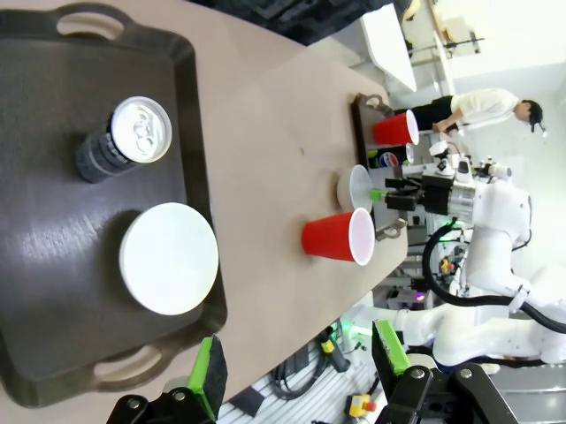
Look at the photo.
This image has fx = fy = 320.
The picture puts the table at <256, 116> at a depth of 0.521 meters.
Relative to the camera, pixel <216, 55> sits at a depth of 0.464 meters.
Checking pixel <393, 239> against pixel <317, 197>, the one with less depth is pixel <317, 197>.
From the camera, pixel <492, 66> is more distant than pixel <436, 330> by 2.225 meters.
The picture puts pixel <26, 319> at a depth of 0.235 meters.
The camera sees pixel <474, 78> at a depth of 3.247 meters.
